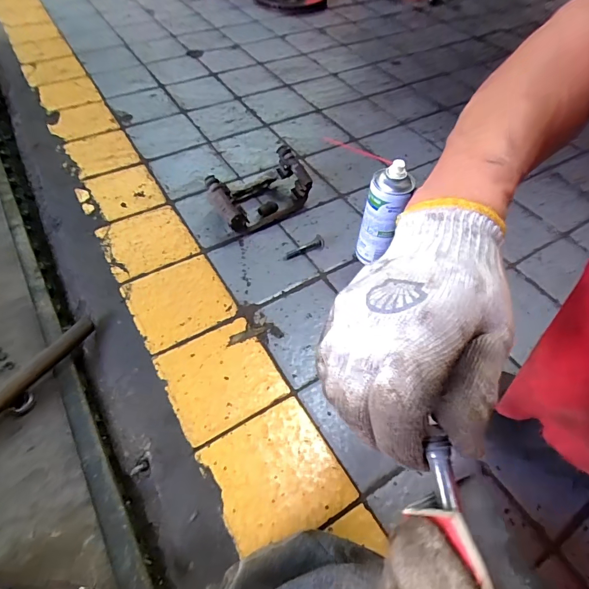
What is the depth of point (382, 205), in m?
0.601
